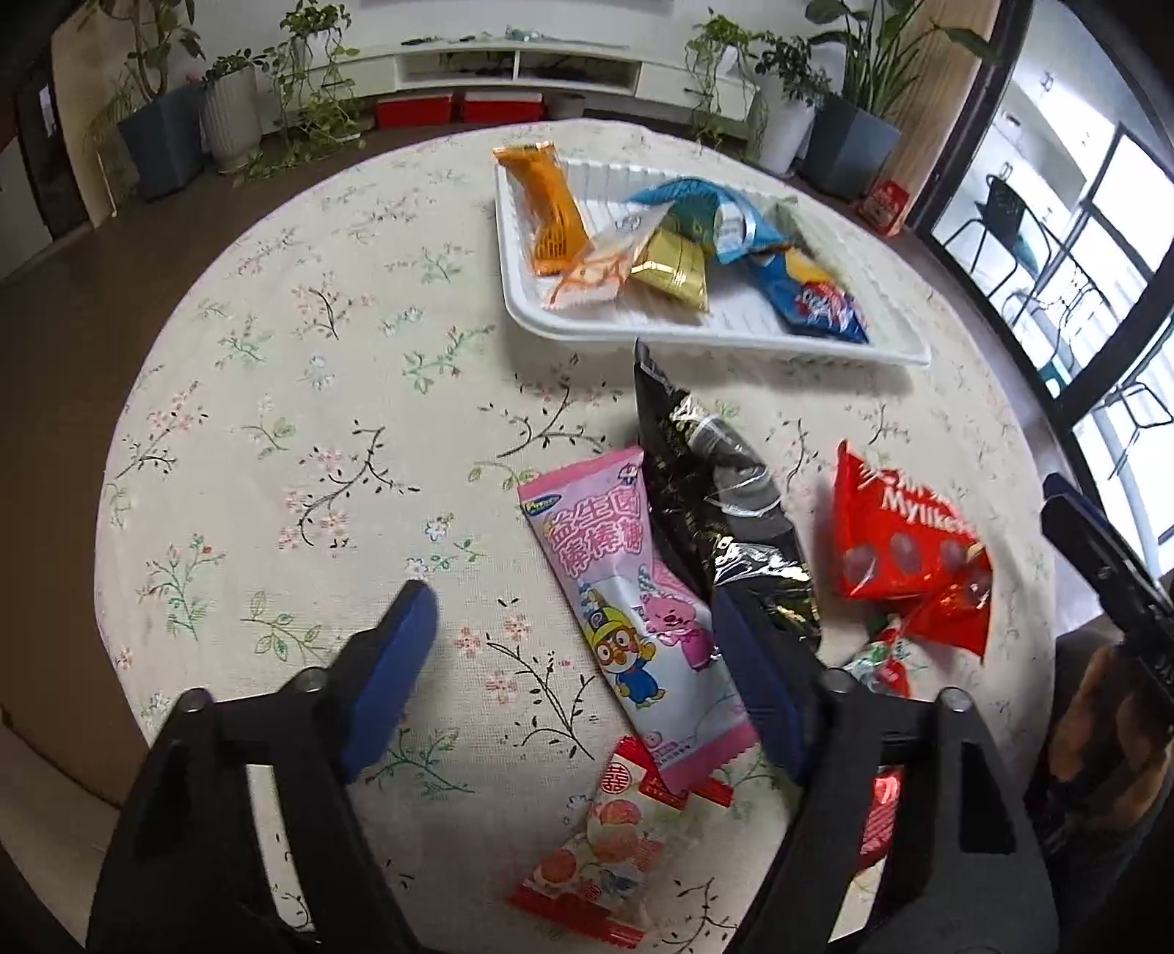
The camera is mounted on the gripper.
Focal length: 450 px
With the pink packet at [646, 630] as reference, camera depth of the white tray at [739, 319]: farther.
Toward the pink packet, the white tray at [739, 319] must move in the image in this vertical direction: down.
